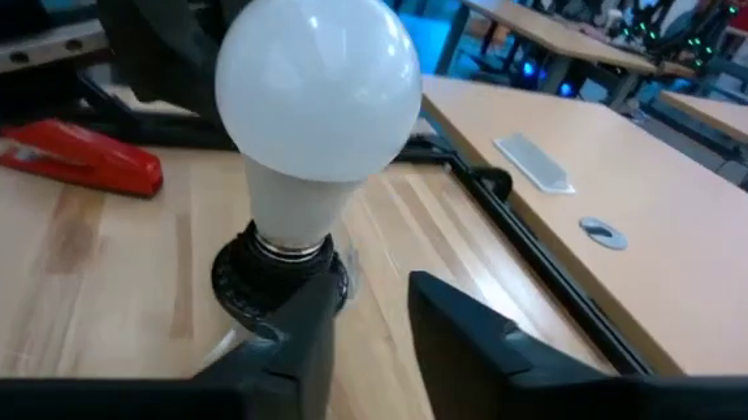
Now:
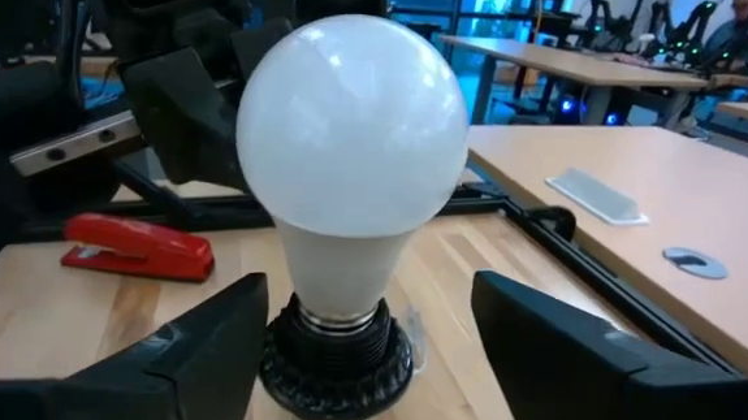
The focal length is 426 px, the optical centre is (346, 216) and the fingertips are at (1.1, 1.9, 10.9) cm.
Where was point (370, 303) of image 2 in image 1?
[318, 237]
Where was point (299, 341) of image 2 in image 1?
[252, 263]
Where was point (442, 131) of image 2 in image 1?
[398, 97]
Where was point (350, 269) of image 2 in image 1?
[305, 208]
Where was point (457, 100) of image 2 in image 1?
[413, 71]
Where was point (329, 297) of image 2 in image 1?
[284, 229]
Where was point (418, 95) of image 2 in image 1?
[381, 63]
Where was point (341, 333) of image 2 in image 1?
[290, 259]
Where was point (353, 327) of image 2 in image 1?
[301, 255]
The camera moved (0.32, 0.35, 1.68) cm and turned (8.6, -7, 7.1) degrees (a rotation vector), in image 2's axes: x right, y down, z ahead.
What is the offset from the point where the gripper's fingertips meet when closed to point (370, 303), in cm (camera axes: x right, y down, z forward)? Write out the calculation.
Same point in image 1: (318, 237)
Lens distortion: small
With the camera's turn undone = (318, 237) rotated by (-8.6, 7, -7.1) degrees = (377, 302)
Shift in x = 377 − 370 = 7 px, too small to triangulate
Estimated depth ≈ 12.5 cm
Right of the camera = (x − centre x) × depth / focal length = (370 − 346) × 12.5 / 426 = 0.7 cm
Down from the camera = (y − centre y) × depth / focal length = (303 − 216) × 12.5 / 426 = 2.6 cm
From the fingertips = (right, down, depth) − fingertips = (0.7, 2.6, 12.5) − (1.1, 1.9, 10.9) = (-0.4, 0.7, 1.6) cm
Between the fingers? maybe
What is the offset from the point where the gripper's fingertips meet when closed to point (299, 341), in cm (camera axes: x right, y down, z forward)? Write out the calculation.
Same point in image 1: (252, 263)
Lens distortion: small
With the camera's turn undone = (252, 263) rotated by (-8.6, 7, -7.1) degrees = (314, 336)
Shift in x = 314 − 299 = 15 px
Pixels from centre = 314 − 346 = -32 px
Depth = (focal length × move right − pixels from centre × move ahead) / shift = (426 × 0.32 − (-32) × 1.68) / 15 = (136.32 − (-53.76)) / 15 = 190.08 / 15 = 12.7 cm
Right of the camera = (x − centre x) × depth / focal length = (299 − 346) × 12.7 / 426 = -1.4 cm
Down from the camera = (y − centre y) × depth / focal length = (341 − 216) × 12.7 / 426 = 3.7 cm
From the fingertips = (right, down, depth) − fingertips = (-1.4, 3.7, 12.7) − (1.1, 1.9, 10.9) = (-2.5, 1.8, 1.8) cm
Between the fingers? no
